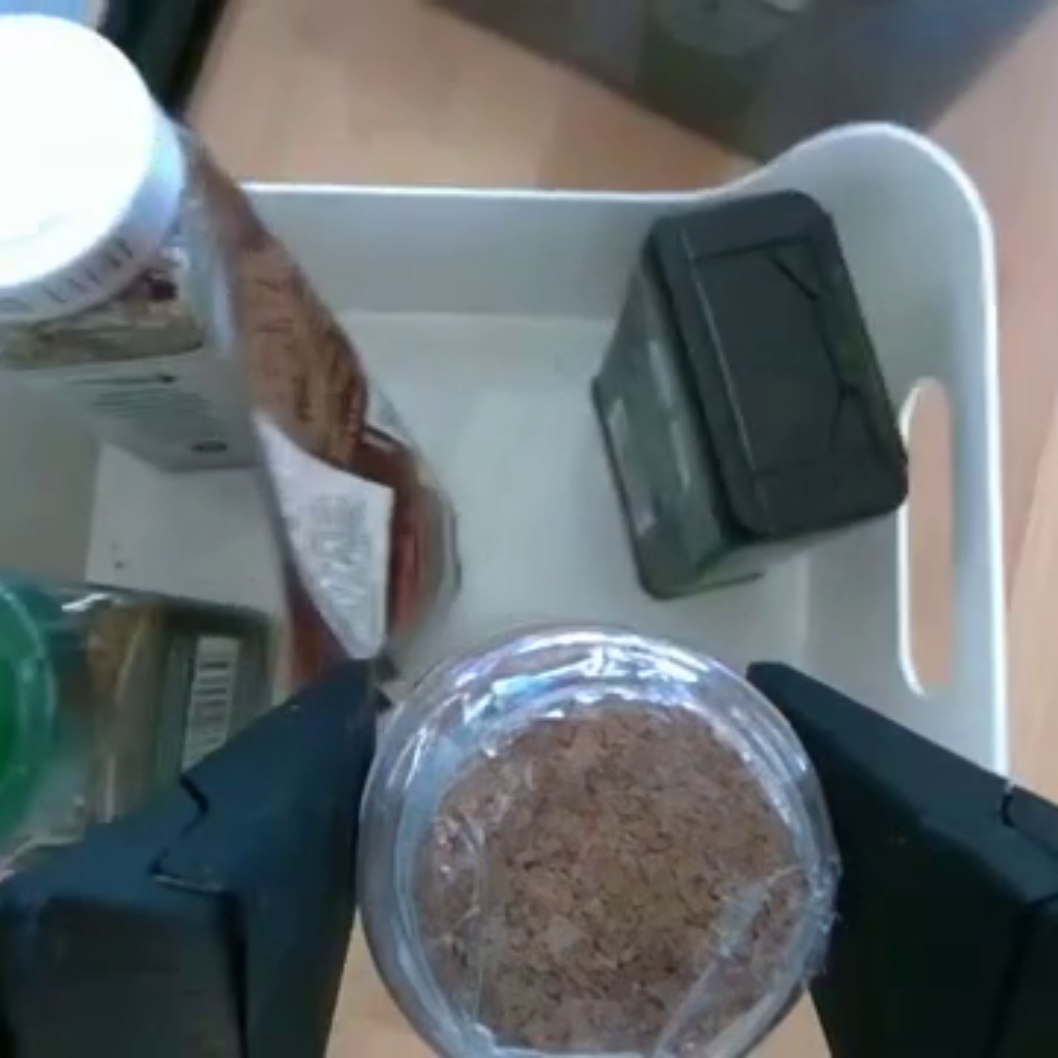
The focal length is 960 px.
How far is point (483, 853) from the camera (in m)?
0.073
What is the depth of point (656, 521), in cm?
20.0
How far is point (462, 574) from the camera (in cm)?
23.4
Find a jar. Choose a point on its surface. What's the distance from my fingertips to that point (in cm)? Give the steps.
Where the fingertips would meet: pixel (558, 705), depth ≈ 11.0 cm
Jar: pixel (601, 865), depth ≈ 7.2 cm
Forward = object depth - fingertip depth = 7.2 - 11.0 = -3.8 cm
Right of the fingertips ≈ 0.0 cm
Down from the fingertips ≈ 0.6 cm
Straight-line distance = √(forward² + right² + down²) = √((-3.8)² + 0.0² + 0.6²) = 3.8 cm
